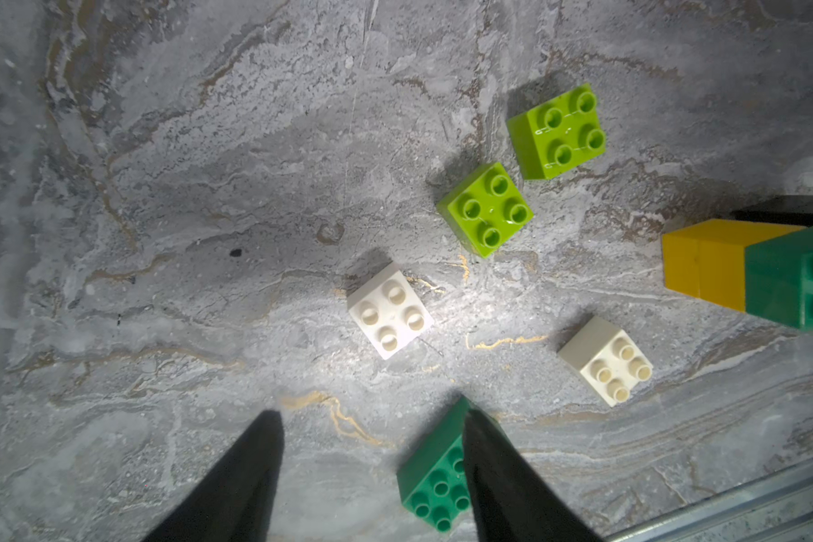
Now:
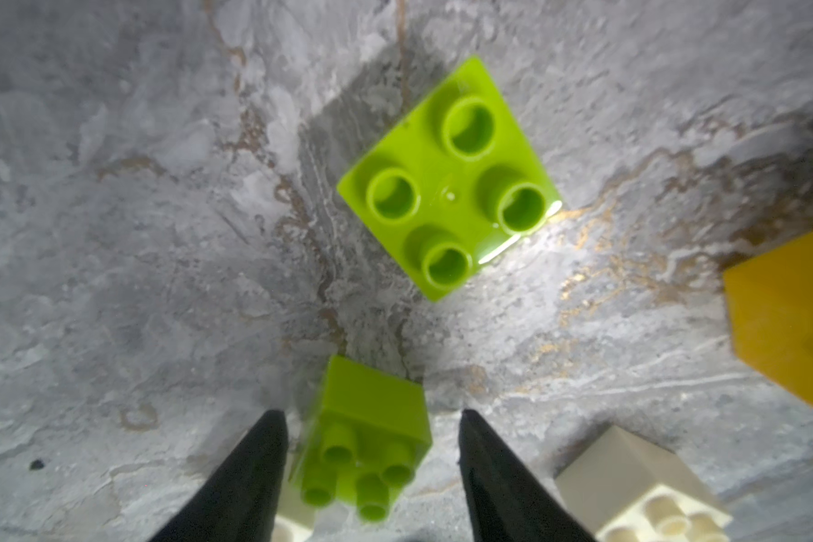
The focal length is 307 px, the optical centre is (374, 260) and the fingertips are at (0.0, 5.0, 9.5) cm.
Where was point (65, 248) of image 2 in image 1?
[355, 111]
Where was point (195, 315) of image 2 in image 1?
[401, 173]
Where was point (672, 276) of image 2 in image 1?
[631, 225]
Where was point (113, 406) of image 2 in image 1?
[319, 220]
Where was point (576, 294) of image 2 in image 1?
[589, 221]
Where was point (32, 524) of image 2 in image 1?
[191, 308]
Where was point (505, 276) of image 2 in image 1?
[560, 200]
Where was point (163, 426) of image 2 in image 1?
[341, 244]
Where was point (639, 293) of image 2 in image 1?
[616, 230]
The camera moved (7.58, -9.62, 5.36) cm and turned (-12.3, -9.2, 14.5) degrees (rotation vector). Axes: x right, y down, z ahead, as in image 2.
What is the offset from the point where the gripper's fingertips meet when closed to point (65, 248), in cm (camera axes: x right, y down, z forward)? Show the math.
In image 1: (355, 111)
Lens distortion: small
With the camera's turn undone = (355, 111) rotated by (12.3, 9.2, -14.5) degrees = (354, 26)
Parallax in x = 354 - 65 = 289 px
Pixels from centre = 354 - 374 = -20 px
Depth = (focal length * move right - pixels from centre * move ahead) / parallax = (307 * 7.58 - (-20) * 5.36) / 289 = (2327.06 - (-107.2)) / 289 = 2434.26 / 289 = 8.4 cm
Right of the camera = (x - centre x) * depth / focal length = (65 - 374) * 8.4 / 307 = -8.5 cm
Down from the camera = (y - centre y) * depth / focal length = (248 - 260) * 8.4 / 307 = -0.3 cm
From the fingertips = (right, down, depth) - fingertips = (-8.5, -0.3, 8.4) - (0.0, 5.0, 9.5) = (-8.5, -5.3, -1.1) cm
If I closed now, would that point be between the fingertips? no
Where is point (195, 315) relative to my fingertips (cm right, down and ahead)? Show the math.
In image 1: (401, 173)
Lens distortion: small
With the camera's turn undone = (401, 173) rotated by (12.3, 9.2, -14.5) degrees = (422, 82)
Parallax in y = 82 - 315 = -233 px
Pixels from centre = 82 - 260 = -178 px
Depth = (focal length * move down - pixels from centre * move ahead) / parallax = (307 * (-9.62) - (-178) * 5.36) / (-233) = (-2953.34 - (-954.08)) / (-233) = -1999.26 / (-233) = 8.6 cm
Right of the camera = (x - centre x) * depth / focal length = (195 - 374) * 8.6 / 307 = -5.0 cm
Down from the camera = (y - centre y) * depth / focal length = (315 - 260) * 8.6 / 307 = 1.5 cm
From the fingertips = (right, down, depth) - fingertips = (-5.0, 1.5, 8.6) - (0.0, 5.0, 9.5) = (-5.0, -3.5, -0.9) cm
If I closed now, would that point be between the fingertips? no
